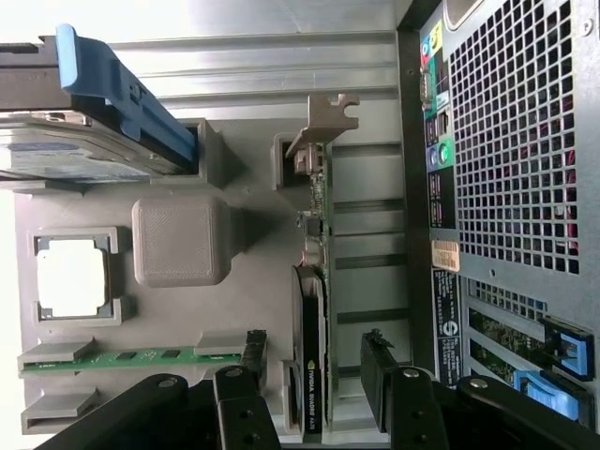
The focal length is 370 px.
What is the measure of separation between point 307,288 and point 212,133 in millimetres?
115

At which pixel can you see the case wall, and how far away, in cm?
(506, 141), 16.2 cm

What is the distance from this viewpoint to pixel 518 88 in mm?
148

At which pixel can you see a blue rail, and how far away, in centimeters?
[122,84], 11.2 centimeters

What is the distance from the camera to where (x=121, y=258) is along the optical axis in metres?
0.249

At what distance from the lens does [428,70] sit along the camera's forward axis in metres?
0.230

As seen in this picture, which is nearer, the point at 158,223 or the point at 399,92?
the point at 158,223

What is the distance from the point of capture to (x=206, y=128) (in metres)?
0.216

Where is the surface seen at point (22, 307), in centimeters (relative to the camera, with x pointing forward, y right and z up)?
(24.9, -18.9, -5.4)

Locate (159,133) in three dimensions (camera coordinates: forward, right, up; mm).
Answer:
(158, -60, 41)

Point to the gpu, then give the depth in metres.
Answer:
(314, 235), 0.185 metres

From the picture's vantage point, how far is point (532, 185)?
0.476ft

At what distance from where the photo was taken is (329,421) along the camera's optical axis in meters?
0.187

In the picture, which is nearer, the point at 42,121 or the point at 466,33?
the point at 42,121

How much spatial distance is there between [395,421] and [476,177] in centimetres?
14.5

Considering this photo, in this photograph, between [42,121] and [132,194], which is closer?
[42,121]

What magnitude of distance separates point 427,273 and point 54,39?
0.752ft

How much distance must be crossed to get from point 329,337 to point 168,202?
10.6 cm

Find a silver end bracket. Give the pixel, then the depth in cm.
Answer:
(325, 115), 13.5 cm

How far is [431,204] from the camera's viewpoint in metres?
0.240

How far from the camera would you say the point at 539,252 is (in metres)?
0.142
